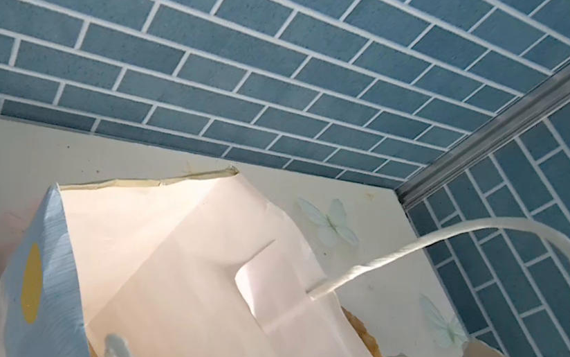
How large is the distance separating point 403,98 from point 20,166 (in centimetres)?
57.0

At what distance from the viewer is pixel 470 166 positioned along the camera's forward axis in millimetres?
964

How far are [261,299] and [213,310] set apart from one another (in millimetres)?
32

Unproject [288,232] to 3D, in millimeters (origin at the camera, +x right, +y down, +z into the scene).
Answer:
(0, 24, 225)

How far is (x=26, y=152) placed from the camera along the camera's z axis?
18.95 inches

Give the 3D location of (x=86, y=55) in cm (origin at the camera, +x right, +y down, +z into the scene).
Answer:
(-22.3, -13.2, 50.7)

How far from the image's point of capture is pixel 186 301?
0.25m

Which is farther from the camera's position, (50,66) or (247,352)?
(50,66)

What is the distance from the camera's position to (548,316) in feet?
2.83

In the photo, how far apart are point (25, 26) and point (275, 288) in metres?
0.40

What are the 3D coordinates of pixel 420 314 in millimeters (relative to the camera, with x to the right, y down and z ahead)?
(210, 217, 871)

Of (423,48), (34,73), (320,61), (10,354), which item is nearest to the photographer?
(10,354)

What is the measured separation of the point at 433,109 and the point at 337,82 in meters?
0.21

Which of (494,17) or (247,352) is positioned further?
(494,17)

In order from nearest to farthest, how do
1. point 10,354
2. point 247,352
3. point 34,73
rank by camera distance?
1. point 10,354
2. point 247,352
3. point 34,73

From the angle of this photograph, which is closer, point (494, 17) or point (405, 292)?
point (494, 17)

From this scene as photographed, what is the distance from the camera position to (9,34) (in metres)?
0.45

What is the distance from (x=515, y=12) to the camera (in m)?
0.74

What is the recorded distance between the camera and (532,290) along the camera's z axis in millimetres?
882

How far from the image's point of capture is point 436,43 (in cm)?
73.6

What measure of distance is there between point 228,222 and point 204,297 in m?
0.05

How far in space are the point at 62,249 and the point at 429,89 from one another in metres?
0.74

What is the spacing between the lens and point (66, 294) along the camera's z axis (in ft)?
0.44
